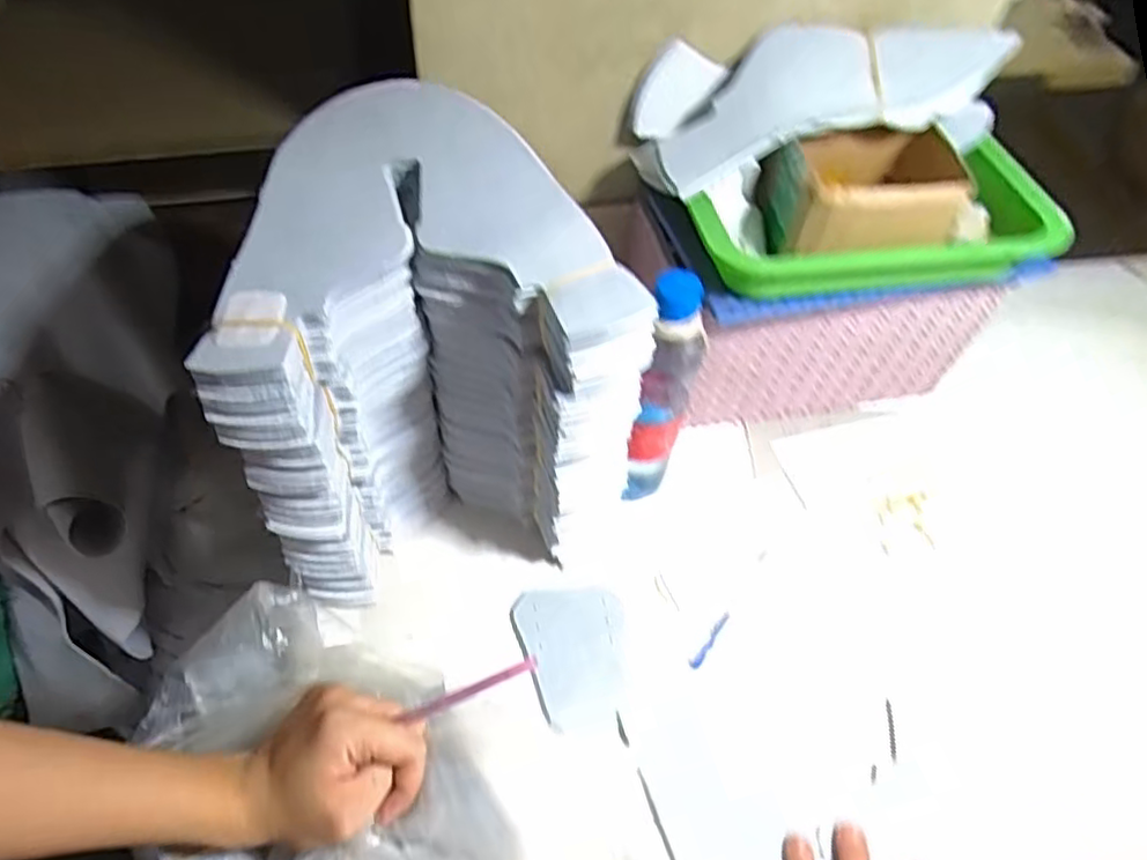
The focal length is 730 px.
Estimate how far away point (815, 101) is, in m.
0.503
